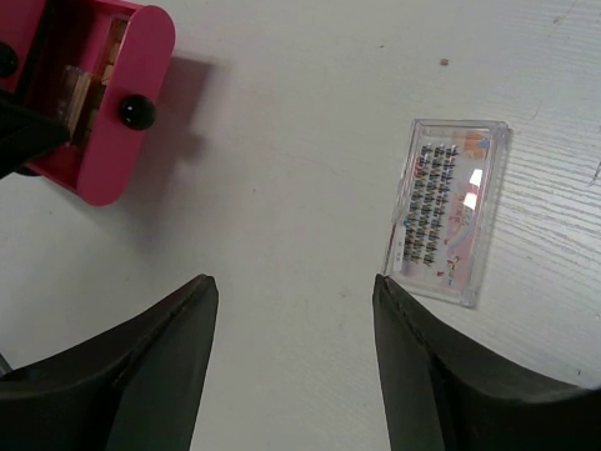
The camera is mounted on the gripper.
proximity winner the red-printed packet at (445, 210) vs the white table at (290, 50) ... the red-printed packet
